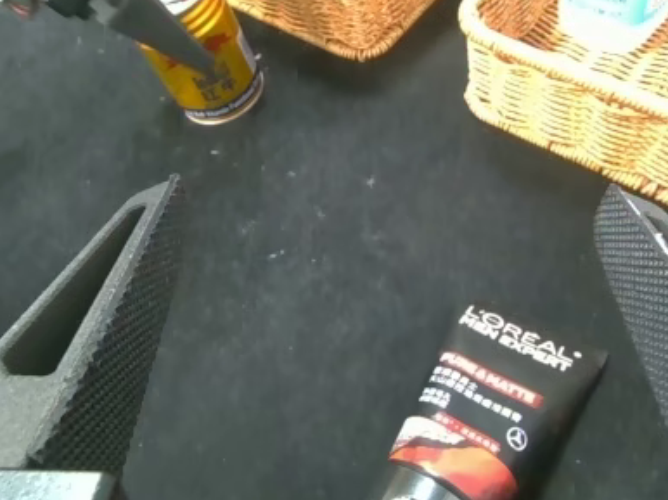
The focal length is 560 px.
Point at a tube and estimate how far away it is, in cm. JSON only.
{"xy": [504, 393], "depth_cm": 24.8}
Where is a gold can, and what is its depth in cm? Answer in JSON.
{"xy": [217, 96], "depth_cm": 38.8}
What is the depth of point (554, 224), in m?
0.309
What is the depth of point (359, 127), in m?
0.379
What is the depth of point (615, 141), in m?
0.290
